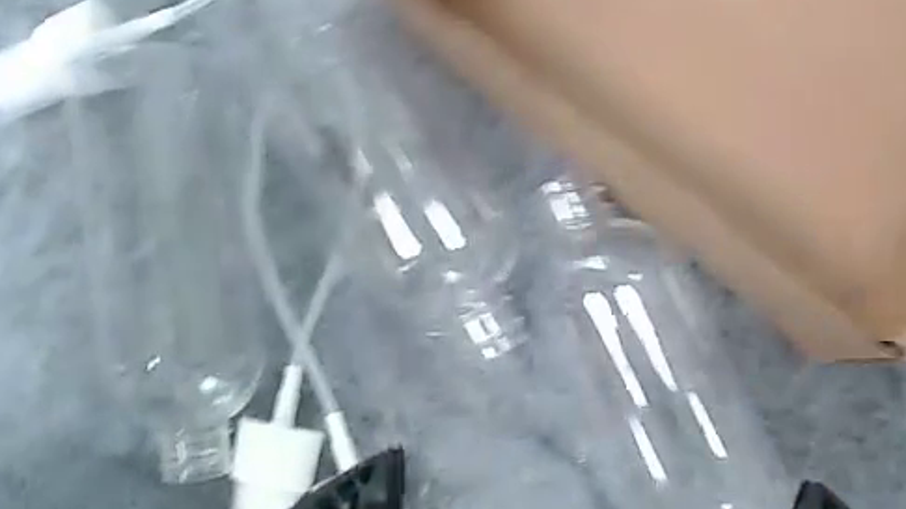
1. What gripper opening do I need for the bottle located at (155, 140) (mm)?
That'd be about 47 millimetres.
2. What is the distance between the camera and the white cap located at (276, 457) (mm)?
Around 223 millimetres.
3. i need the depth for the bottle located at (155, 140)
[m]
Maybe 0.25 metres.
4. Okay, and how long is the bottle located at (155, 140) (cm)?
Roughly 13 centimetres.
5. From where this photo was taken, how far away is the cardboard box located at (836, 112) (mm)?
The cardboard box located at (836, 112) sits about 238 millimetres away.
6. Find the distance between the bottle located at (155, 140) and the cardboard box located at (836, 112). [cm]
approx 20 centimetres
